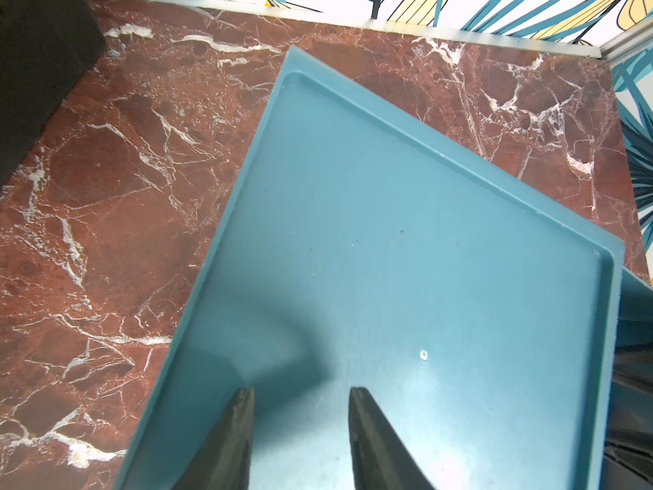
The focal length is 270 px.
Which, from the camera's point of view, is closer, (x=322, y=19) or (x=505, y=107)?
(x=322, y=19)

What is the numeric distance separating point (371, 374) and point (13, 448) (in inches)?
13.88

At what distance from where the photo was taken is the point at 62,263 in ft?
0.827

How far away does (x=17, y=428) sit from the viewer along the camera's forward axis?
229 millimetres

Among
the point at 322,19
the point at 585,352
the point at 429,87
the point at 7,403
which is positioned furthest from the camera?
the point at 429,87

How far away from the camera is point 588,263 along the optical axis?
160 mm

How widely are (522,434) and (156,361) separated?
12.01 inches

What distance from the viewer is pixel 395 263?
0.123 metres

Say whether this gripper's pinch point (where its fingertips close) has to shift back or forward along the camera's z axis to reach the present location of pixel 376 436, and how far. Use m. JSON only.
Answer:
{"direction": "back", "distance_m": 0.023}

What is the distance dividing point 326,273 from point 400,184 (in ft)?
0.172

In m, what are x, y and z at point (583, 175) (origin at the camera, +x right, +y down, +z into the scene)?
(0.457, -0.117, 0.537)

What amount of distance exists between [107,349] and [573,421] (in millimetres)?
364

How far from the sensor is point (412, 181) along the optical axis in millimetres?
131

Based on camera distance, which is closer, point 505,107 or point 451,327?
point 451,327

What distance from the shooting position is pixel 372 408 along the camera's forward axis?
0.274 ft

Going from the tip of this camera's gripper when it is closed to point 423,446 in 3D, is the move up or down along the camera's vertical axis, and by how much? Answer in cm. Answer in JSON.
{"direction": "down", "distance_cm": 2.7}

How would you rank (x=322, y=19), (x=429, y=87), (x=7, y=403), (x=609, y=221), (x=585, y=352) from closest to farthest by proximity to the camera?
(x=585, y=352)
(x=7, y=403)
(x=322, y=19)
(x=429, y=87)
(x=609, y=221)

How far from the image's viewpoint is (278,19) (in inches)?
14.23

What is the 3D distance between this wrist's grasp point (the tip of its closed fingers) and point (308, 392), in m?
0.008

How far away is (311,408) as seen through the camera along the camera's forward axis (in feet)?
0.335

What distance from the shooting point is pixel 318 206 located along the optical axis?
0.113 m

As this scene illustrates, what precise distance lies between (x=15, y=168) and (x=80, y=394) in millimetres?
221

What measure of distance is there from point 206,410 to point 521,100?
62.5 centimetres

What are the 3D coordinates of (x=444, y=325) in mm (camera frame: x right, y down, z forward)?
(52, 34, 128)

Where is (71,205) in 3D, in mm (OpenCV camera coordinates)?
(-266, -38, 259)

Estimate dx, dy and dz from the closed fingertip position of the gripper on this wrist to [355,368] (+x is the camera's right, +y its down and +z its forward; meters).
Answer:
(0.020, -0.005, 0.015)
